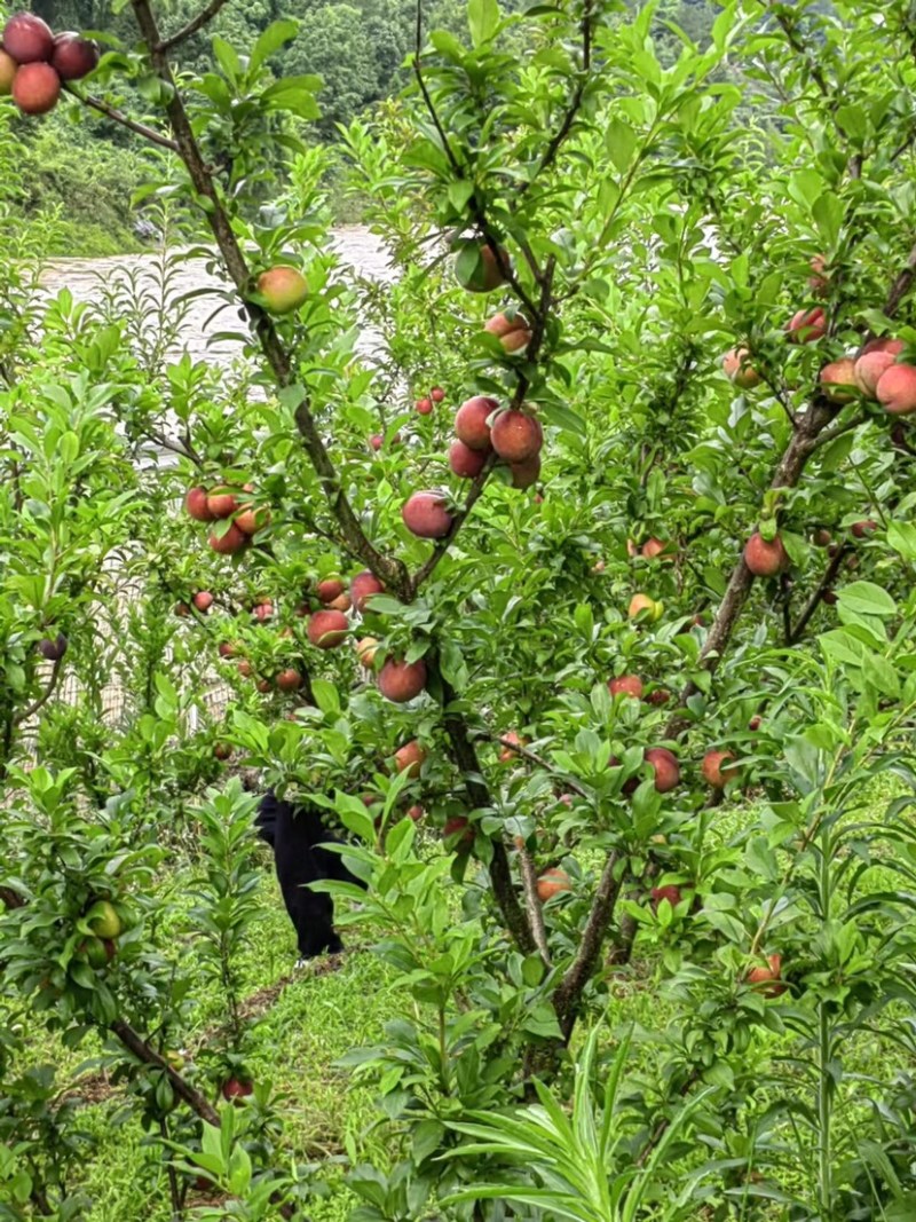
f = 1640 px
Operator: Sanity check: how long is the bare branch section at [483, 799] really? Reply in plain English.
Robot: The overall length of the bare branch section at [483, 799] works out to 0.36 m.
